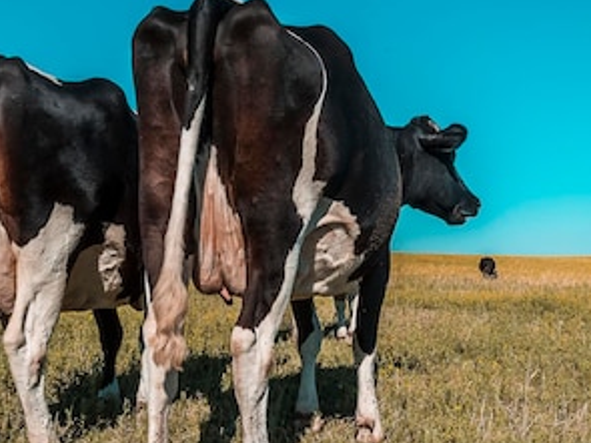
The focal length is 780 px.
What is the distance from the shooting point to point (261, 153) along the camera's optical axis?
15.4ft

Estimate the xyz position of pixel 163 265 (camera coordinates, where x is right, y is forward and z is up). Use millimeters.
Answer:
(-769, 4588, -258)

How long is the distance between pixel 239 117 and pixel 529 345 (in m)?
8.37

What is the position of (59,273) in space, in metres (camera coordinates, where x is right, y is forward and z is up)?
(-1.78, 5.97, -0.39)

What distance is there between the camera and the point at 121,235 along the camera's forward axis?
6.46m

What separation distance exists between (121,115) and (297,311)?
92.9 inches

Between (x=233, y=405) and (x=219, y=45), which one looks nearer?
(x=219, y=45)

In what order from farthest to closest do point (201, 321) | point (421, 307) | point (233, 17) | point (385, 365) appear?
1. point (421, 307)
2. point (201, 321)
3. point (385, 365)
4. point (233, 17)

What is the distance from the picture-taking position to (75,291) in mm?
6615

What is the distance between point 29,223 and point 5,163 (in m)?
0.46

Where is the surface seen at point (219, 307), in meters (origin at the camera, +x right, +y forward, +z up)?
(-1.63, 16.87, -1.86)

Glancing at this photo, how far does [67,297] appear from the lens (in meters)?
6.63

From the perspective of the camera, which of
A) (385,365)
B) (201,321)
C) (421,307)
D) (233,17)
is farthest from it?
(421,307)

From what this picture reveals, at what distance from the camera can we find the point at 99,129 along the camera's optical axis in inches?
241

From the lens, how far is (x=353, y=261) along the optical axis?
6.06 meters

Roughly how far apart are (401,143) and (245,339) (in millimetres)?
4926

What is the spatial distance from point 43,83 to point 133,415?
3070 millimetres

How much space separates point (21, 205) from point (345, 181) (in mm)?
2338

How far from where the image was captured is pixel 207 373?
9.23 metres

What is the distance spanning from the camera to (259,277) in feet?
15.4

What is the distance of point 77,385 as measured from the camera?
27.1ft

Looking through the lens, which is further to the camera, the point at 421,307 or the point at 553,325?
the point at 421,307

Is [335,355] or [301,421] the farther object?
[335,355]
